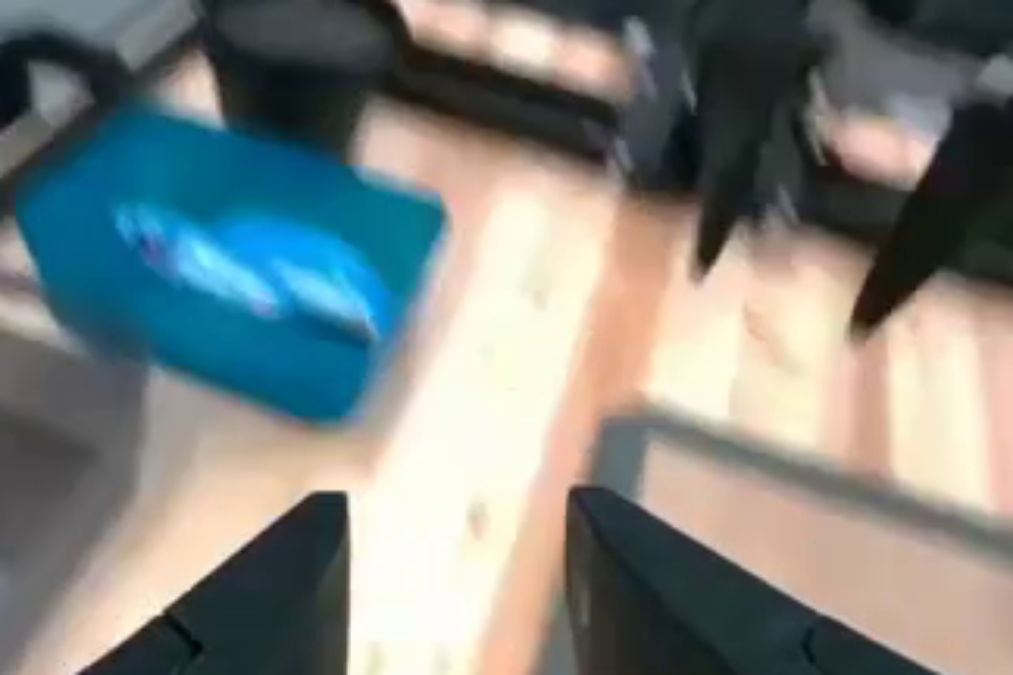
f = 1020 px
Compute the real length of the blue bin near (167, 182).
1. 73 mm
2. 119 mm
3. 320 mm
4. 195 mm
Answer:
4
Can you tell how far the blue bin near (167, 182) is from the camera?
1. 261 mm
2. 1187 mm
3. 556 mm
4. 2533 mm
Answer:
3
